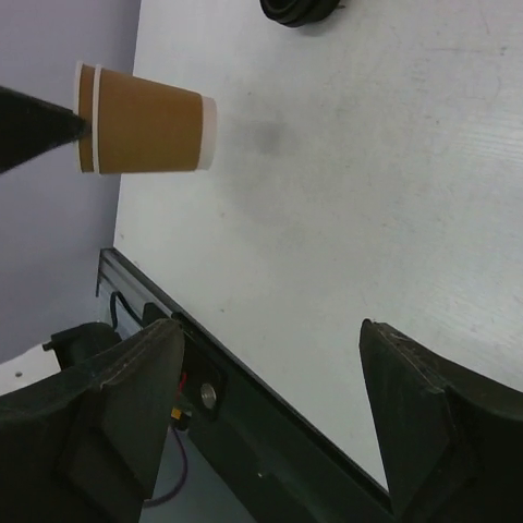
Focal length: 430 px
The lidless tan paper cup seen at 150,125 appears at a camera distance of 320 mm.
The object referred to as the lidless tan paper cup seen at 150,125 is roughly 100 mm long.
The real width of the lidless tan paper cup seen at 150,125 is roughly 68 mm.
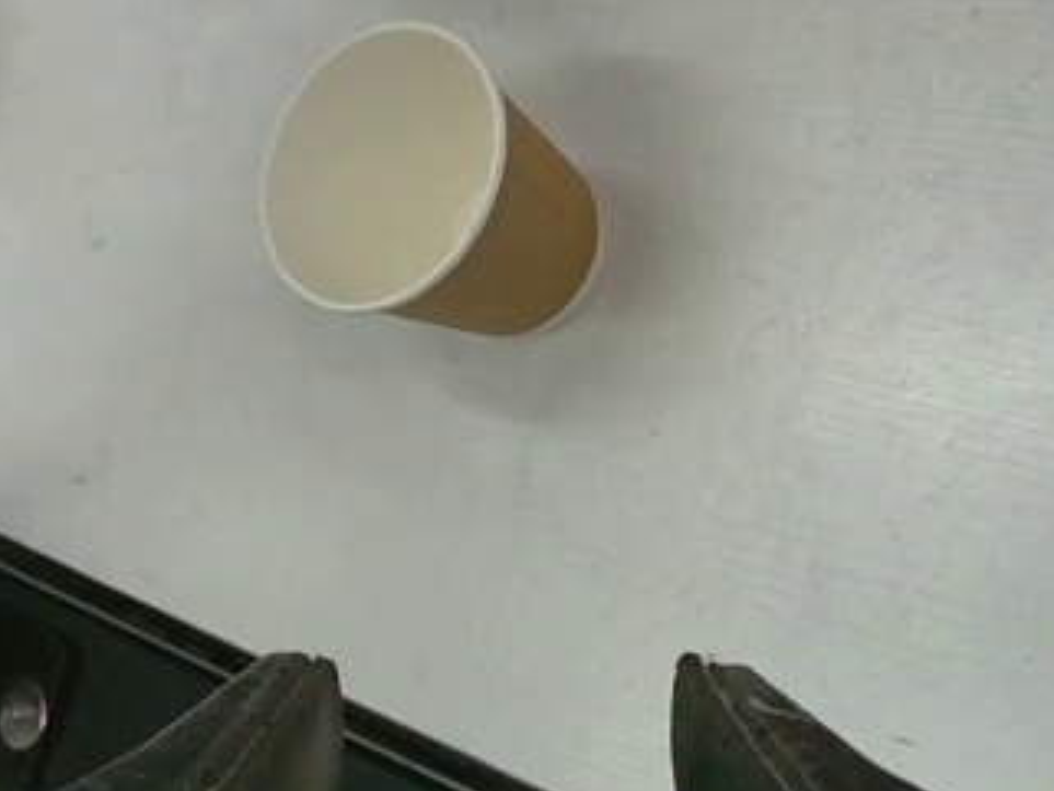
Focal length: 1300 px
The tan paper cup seen at 421,201 appears at a camera distance of 397 mm.
The real width of the tan paper cup seen at 421,201 is roughly 104 mm.
